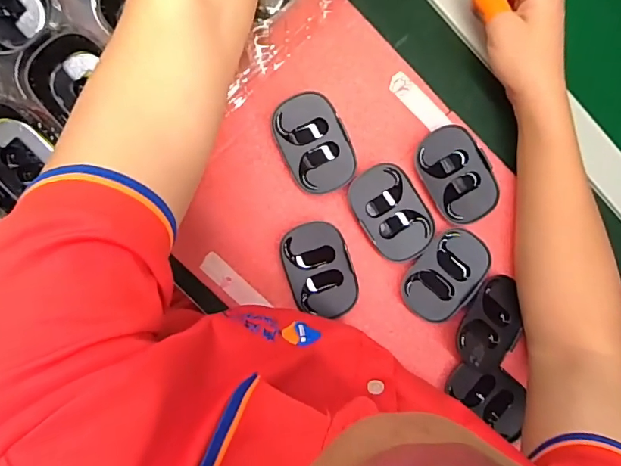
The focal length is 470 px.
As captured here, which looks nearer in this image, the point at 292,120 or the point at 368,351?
the point at 368,351

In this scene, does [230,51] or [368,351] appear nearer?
[230,51]

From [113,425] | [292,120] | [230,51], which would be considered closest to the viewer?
[113,425]

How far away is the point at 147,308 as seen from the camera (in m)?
0.219

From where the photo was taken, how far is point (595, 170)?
45.3 centimetres

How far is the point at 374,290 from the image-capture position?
0.436 meters

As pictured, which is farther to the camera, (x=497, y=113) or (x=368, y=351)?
(x=497, y=113)

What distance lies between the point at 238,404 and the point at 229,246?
23.1 centimetres

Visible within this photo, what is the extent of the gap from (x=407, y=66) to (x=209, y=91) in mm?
219

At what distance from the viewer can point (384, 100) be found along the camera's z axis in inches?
16.79

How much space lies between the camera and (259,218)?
0.425 meters

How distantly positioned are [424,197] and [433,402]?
17.5 cm

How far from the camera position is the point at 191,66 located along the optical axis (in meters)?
0.262

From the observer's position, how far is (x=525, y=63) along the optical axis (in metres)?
0.377

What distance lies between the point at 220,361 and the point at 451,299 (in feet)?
0.810

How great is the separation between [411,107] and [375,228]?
0.117 meters

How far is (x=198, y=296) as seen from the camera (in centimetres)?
42.8

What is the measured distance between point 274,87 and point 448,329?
27.5 centimetres

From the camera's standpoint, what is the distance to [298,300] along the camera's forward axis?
16.47 inches

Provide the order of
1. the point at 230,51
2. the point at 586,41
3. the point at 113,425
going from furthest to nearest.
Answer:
1. the point at 586,41
2. the point at 230,51
3. the point at 113,425

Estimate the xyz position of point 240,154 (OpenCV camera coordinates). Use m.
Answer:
(-0.063, -0.070, 0.419)

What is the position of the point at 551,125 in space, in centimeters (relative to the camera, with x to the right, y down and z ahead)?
(19.8, -8.8, 38.3)

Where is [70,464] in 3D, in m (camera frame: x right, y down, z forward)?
(-0.084, 0.081, 0.163)
